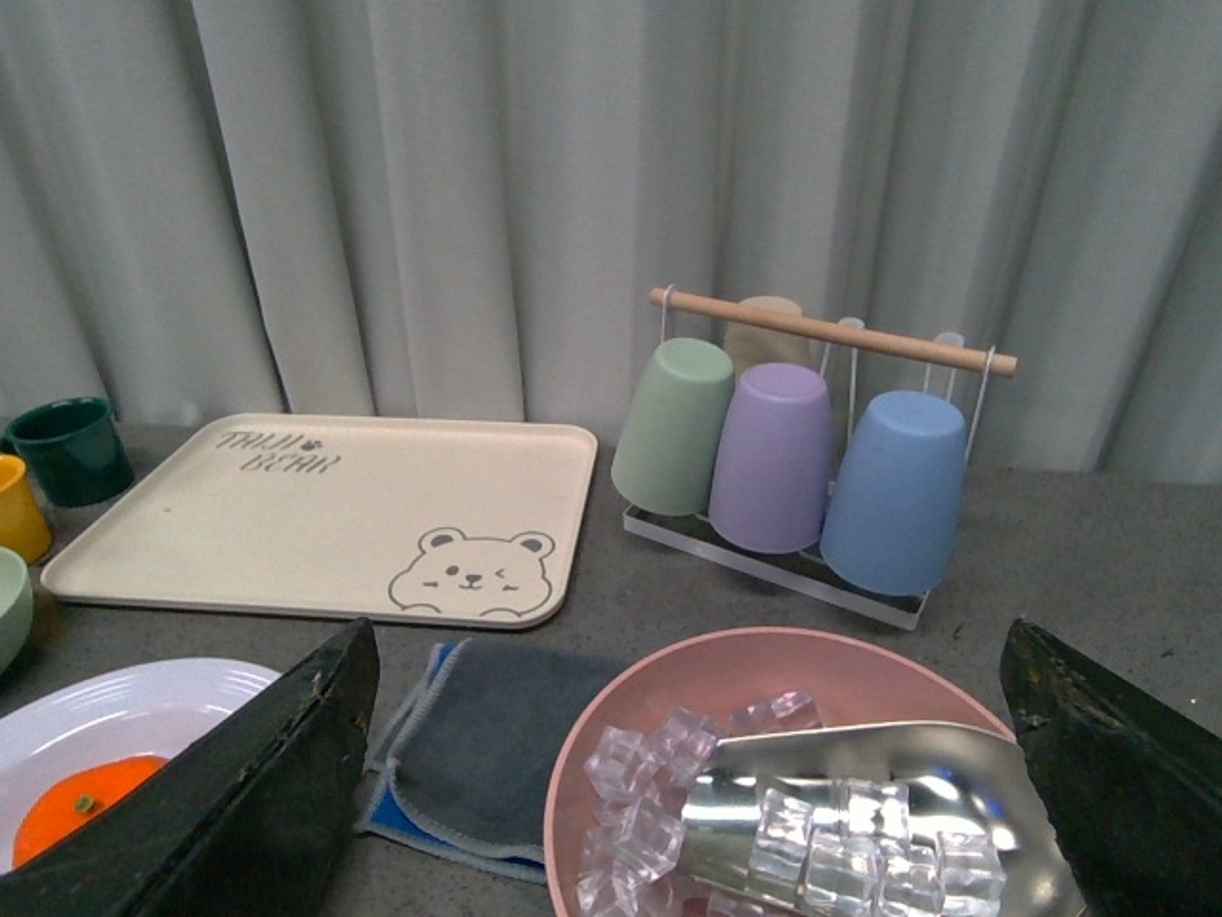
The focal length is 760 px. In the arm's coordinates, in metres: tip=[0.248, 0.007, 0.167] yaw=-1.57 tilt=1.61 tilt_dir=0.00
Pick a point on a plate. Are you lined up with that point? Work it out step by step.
Plate: pixel (115, 698)
Going straight down, the gripper lands: below the picture
Gap right in the picture: about -0.295 m
Gap up in the picture: about 0.236 m
Picture right, in the arm's axes = (cos(yaw), sin(yaw)) = (cos(-1.57), sin(-1.57)) = (0.001, -1.000)
Picture up, in the arm's axes = (-sin(yaw), cos(yaw)) = (1.000, 0.001)
Move = gap right * picture right + gap up * picture up = -0.295 * (0.001, -1.000) + 0.236 * (1.000, 0.001) = (0.236, 0.295) m
New position = tip + move = (0.248, 0.007) + (0.236, 0.295) = (0.484, 0.302) m
Length of the move = sqrt(0.236^2 + 0.295^2) = 0.378 m
Lined up (within 0.02 m)? 0.378 >= 0.02, so no
